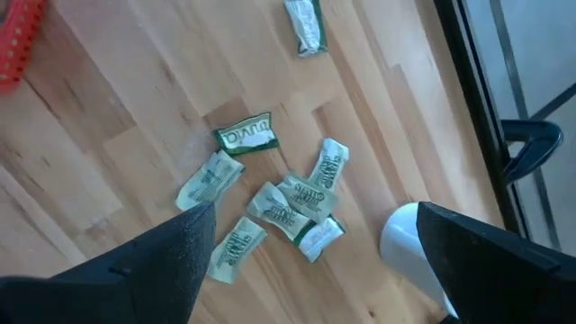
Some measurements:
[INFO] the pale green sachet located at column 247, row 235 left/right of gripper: left
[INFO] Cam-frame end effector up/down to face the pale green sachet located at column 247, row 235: down
